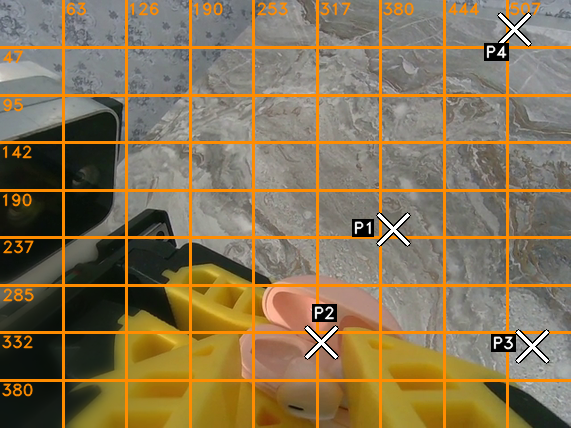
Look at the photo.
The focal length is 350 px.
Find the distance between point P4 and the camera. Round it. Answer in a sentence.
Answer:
The camera is 41 centimeters from point P4.
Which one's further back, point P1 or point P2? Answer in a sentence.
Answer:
That would be point P1.
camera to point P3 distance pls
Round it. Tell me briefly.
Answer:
Maybe 27 centimeters.
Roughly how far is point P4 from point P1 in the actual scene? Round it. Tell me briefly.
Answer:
Around 29 centimeters.
